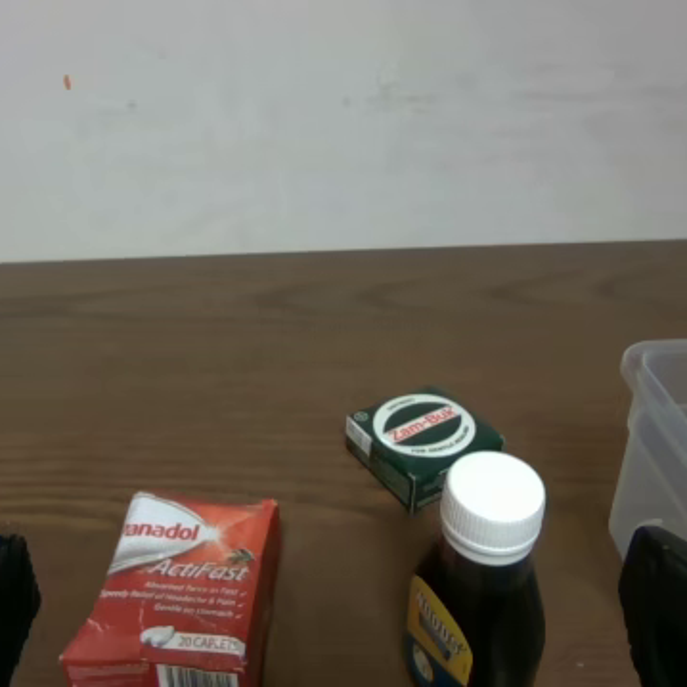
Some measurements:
Along the gripper's pointing direction, would the small green box at (416, 431) lie beyond a 10 cm advance?
yes
With depth held fixed, what translation aligns the gripper with the bottle at (475, 622) in centimetres? A rough figure will do.
5 cm to the right, 9 cm down
How far does the white cap at (492, 504) sit to either side of the jaws in centimetres? A rough figure will do.
5 cm to the right
To get my fingers lined up with the small green box at (416, 431), which way and how far do I move sideways in centimetres? A rough figure will do.
6 cm to the right
how far forward must the claw go to be level with the white cap at (492, 504)
Measure in centimetres. A rough figure will do.
7 cm
How far in the gripper's pointing direction does the bottle at (475, 622) lie beyond the fingertips in centimetres? A rough figure will do.
7 cm
